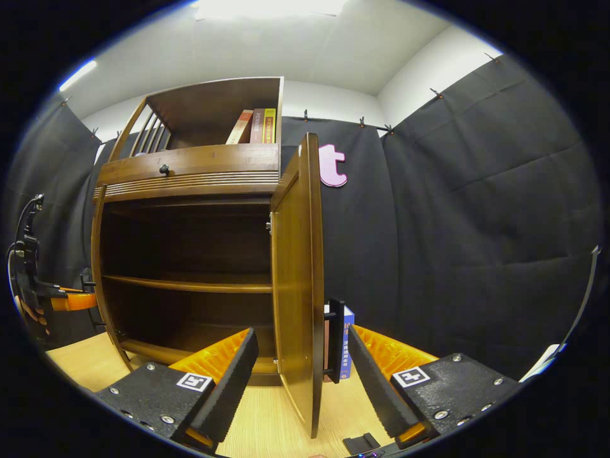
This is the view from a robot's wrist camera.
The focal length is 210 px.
What's the camera-distance offset of the shelf at (192, 285) beyond pixel (215, 367)?
Around 326 mm
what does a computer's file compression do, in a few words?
makes files take less space
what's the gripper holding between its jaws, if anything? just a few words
nothing, the jaws look open
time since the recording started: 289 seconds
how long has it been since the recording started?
it's been 289 seconds since the recording started.
Let me know the depth of the drawer knob at (164, 169).
Around 380 mm
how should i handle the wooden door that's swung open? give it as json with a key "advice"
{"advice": "swing it gently on its hinges and don't push down on it or force it past where it stops"}
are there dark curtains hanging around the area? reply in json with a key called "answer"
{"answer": "yes"}
